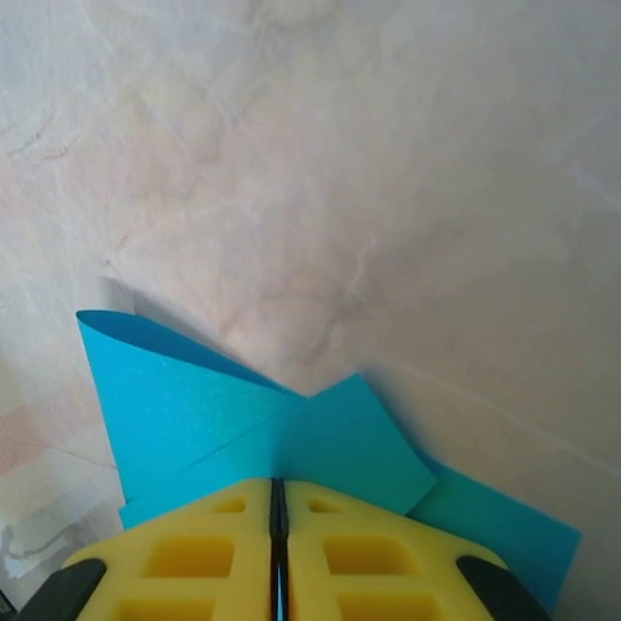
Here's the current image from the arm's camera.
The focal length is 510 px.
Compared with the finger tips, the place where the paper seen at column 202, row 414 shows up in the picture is higher.
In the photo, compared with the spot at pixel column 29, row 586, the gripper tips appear higher.
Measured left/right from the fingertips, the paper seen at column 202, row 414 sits 15 millimetres left.
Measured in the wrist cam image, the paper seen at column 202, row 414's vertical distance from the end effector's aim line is 12 millimetres up.
